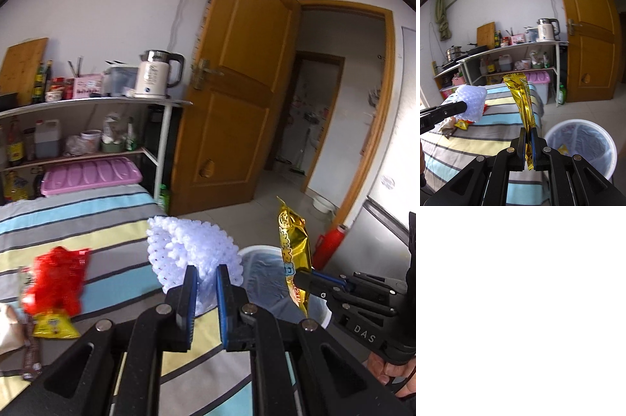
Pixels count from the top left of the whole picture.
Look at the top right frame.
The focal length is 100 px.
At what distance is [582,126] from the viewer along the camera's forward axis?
0.958 feet

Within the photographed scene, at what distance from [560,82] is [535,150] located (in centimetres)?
114.9

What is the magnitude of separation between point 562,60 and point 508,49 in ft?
2.365

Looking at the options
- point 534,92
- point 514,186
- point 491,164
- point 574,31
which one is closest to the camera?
point 491,164

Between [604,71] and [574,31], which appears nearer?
[574,31]

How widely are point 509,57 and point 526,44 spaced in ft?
1.368

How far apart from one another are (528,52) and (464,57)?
2.912 ft

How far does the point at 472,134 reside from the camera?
0.842 feet

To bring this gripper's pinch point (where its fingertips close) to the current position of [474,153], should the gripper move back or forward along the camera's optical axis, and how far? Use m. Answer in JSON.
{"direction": "forward", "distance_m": 0.073}

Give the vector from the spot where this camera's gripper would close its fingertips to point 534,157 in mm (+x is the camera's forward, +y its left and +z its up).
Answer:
(-56, -3, -4)

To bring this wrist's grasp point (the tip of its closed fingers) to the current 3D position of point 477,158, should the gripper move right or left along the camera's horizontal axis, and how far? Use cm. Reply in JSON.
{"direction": "left", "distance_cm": 4.4}

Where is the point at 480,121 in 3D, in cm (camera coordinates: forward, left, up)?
(30.1, 14.2, -6.1)

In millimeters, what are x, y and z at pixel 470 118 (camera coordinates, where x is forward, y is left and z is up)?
(147, 90, -26)

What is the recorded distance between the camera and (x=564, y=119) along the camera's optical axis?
93.0 centimetres

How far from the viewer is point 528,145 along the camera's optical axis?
0.370 ft

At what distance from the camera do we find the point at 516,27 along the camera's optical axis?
1015mm

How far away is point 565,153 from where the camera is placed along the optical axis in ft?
1.135

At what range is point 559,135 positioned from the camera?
1.005 ft

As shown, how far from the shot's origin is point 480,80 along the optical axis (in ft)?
4.222

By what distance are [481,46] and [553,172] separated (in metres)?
1.279

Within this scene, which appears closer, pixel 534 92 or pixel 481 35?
pixel 534 92

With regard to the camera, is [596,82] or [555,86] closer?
[596,82]

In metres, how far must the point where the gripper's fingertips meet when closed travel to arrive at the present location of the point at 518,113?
0.183

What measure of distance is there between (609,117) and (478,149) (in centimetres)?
126.3

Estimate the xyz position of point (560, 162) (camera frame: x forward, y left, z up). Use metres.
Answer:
(0.059, -0.027, -0.044)

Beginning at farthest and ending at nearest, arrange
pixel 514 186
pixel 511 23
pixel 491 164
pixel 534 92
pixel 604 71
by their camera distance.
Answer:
pixel 511 23 > pixel 604 71 > pixel 534 92 > pixel 514 186 > pixel 491 164

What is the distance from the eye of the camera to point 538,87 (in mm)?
1013
